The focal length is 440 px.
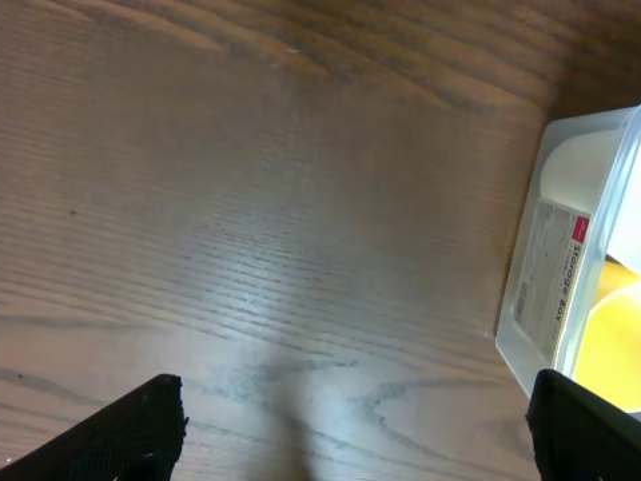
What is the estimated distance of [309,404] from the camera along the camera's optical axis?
31.4 cm

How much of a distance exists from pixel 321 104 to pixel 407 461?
0.883 ft

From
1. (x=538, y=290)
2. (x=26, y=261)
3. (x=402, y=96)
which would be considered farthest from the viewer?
(x=26, y=261)

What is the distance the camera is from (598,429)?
0.067 m

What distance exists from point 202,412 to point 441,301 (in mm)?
187

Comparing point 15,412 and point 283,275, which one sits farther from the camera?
point 15,412

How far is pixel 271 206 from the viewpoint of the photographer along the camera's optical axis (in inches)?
10.90

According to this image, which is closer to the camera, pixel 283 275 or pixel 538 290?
pixel 538 290

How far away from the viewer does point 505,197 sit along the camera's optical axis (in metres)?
0.278

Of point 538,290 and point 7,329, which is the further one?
point 7,329

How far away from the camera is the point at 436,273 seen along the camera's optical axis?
0.290m

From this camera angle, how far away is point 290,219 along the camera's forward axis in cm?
27.9

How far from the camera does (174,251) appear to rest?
0.283 meters

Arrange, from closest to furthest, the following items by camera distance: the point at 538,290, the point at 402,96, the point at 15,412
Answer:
1. the point at 538,290
2. the point at 402,96
3. the point at 15,412

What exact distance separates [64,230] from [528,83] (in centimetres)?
30.2

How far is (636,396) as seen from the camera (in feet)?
0.745

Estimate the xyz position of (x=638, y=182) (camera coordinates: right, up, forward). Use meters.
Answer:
(0.147, 0.027, 0.189)

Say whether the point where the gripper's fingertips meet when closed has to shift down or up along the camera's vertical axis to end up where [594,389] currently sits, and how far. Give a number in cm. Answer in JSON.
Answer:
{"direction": "down", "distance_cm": 5.0}

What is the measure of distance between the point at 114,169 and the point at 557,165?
26.5 cm

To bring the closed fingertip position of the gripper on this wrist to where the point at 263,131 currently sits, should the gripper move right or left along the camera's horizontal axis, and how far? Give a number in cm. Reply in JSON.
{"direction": "left", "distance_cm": 3.9}

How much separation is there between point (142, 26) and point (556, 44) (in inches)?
9.59

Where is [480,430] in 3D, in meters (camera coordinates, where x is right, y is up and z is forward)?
(0.122, -0.146, 0.323)

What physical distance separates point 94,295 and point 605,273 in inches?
11.95

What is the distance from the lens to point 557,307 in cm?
21.2

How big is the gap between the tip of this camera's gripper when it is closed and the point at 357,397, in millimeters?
233

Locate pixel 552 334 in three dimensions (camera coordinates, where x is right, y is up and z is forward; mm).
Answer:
(117, -48, 211)

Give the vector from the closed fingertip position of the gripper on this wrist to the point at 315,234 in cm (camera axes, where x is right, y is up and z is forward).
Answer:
(-0.8, 3.8, 18.7)
